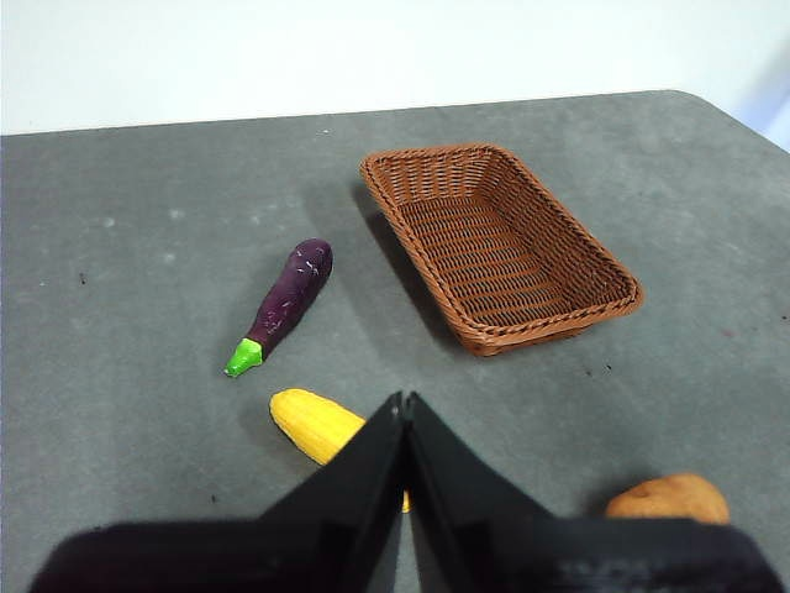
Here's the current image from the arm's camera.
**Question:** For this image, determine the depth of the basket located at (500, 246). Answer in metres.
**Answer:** 0.635 metres

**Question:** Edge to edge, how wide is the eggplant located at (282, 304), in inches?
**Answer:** 1.4 inches

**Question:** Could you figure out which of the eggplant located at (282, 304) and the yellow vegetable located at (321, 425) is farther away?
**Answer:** the eggplant

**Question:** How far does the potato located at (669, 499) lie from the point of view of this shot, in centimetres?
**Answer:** 39.8 centimetres

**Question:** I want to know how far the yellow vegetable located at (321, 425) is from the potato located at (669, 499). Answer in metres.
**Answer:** 0.252 metres

